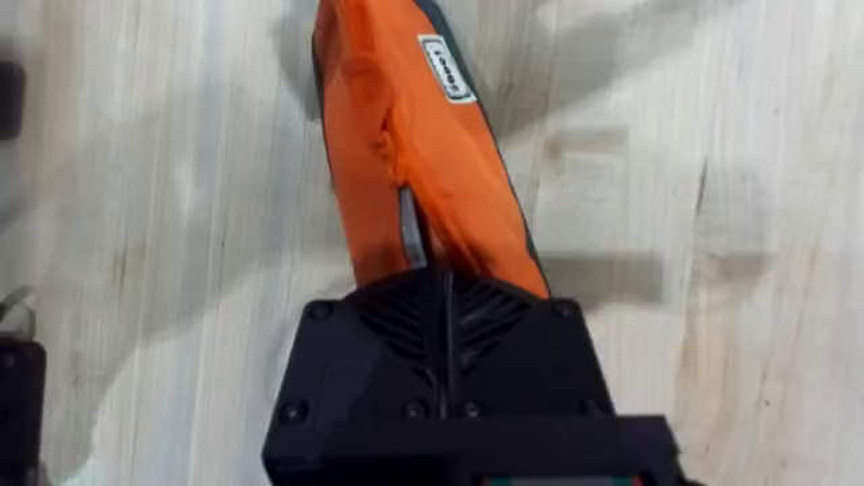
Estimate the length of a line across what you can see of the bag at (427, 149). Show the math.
Real size ≈ 7.4 cm
Edges: (331, 173), (492, 134)
Size in pixels = √((492 − 331)² + (173 − 134)²) = 166 px
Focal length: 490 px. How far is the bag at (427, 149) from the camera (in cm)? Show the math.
Depth = focal length × real size / size in pixels = 490 × 7.4 / 166 = 21.8 cm
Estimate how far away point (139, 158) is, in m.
0.301
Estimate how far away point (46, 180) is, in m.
0.306
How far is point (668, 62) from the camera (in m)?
0.277
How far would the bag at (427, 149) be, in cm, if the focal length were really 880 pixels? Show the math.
Depth = focal length × real size / size in pixels = 880 × 7.4 / 166 = 39.2 cm
